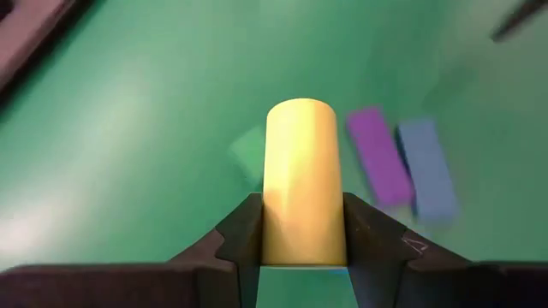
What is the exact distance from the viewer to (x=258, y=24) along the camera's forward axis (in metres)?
0.283

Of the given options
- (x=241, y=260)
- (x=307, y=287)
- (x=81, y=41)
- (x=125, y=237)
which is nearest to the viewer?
(x=241, y=260)

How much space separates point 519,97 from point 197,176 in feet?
0.850

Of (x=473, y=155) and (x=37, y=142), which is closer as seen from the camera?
(x=473, y=155)

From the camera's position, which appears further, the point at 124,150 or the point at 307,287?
the point at 124,150

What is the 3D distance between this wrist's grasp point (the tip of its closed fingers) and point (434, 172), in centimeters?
12.3

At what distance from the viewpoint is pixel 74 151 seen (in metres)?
0.275

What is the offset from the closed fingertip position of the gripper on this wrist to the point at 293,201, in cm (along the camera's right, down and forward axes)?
(-0.5, -0.5, -2.0)

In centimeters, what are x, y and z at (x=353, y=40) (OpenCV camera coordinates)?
(7.0, -10.6, 25.2)

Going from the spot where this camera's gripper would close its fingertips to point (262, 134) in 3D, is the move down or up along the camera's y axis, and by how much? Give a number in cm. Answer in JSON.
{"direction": "up", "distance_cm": 3.6}

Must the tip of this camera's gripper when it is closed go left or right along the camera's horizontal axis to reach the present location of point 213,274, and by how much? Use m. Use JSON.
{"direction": "left", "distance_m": 0.021}

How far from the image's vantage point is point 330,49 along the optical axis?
25.4 centimetres

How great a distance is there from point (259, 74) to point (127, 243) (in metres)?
0.188

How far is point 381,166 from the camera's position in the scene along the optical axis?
0.193 m

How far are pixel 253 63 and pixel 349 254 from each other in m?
0.219

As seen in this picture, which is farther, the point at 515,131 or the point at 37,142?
the point at 37,142

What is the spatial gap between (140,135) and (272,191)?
21.5 centimetres

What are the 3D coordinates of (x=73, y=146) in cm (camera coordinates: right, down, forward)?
(-20.6, -1.0, 27.8)

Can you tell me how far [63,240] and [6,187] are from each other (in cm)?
10.0

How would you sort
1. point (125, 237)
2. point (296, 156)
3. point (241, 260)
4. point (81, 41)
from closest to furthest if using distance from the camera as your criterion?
point (241, 260), point (296, 156), point (125, 237), point (81, 41)

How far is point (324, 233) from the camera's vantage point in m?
0.086

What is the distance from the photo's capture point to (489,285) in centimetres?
3.8

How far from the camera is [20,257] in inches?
9.70

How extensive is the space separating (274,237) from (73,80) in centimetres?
33.9

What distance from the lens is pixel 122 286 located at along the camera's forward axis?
0.036 metres

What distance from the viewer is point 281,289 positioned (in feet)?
0.637

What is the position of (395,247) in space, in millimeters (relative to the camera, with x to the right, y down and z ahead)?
(28, 21, 64)
